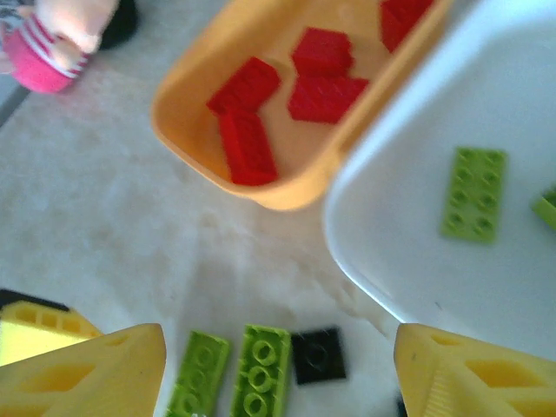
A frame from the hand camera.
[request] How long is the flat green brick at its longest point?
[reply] ~64 millimetres
